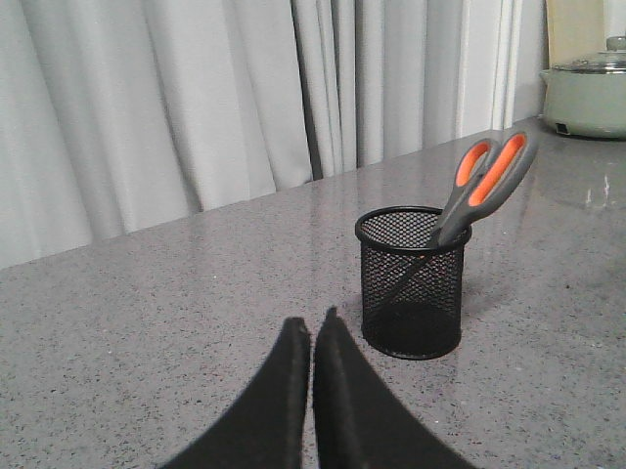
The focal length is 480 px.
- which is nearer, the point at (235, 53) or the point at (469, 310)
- the point at (469, 310)
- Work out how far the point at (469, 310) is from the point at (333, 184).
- 40.1 centimeters
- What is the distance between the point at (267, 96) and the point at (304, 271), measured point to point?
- 36.1 centimeters
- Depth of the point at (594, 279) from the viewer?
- 47.5 centimeters
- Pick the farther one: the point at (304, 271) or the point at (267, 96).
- the point at (267, 96)
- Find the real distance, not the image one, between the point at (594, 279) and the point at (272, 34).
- 54.8 centimeters
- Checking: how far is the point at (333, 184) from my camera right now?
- 79.6 centimeters
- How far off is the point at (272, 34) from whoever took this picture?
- 74.2 centimeters
